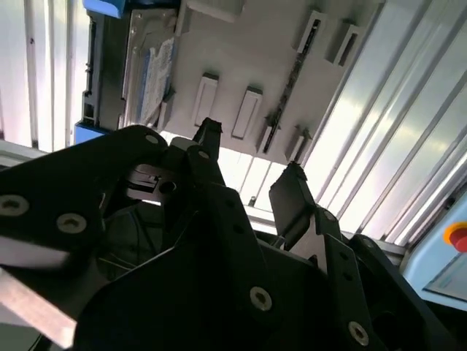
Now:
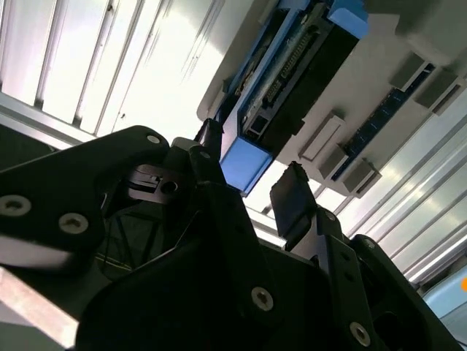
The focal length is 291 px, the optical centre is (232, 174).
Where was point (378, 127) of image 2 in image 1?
[290, 92]
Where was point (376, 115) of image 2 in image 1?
[290, 81]
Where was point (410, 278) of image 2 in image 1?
[397, 239]
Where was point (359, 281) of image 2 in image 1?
on the gripper
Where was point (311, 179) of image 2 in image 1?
[256, 156]
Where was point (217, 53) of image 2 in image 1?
hidden
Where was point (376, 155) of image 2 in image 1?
[308, 120]
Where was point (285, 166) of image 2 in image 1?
[226, 148]
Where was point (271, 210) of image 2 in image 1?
hidden
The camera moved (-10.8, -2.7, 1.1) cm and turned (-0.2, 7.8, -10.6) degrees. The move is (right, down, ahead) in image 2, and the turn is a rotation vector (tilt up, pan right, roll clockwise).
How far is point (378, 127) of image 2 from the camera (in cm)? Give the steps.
In image 1: (290, 92)
Lens distortion: small
Corrected for the turn = (290, 92) rotated by (0.2, -7.8, 10.6) degrees = (264, 101)
Parallax in x = 264 - 378 = -114 px
Pixels from centre = 264 - 232 = 32 px
Depth = (focal length * move right - pixels from centre * move ahead) / parallax = (291 * (-10.8) - 32 * 1.1) / (-114) = (-3142.8 - 35.2) / (-114) = -3178 / (-114) = 27.9 cm
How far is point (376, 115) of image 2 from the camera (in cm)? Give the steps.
In image 1: (290, 81)
Lens distortion: small
Corrected for the turn = (290, 81) rotated by (0.2, -7.8, 10.6) degrees = (266, 90)
Parallax in x = 266 - 376 = -110 px
Pixels from centre = 266 - 232 = 34 px
Depth = (focal length * move right - pixels from centre * move ahead) / parallax = (291 * (-10.8) - 34 * 1.1) / (-110) = (-3142.8 - 37.4) / (-110) = -3180.2 / (-110) = 28.9 cm
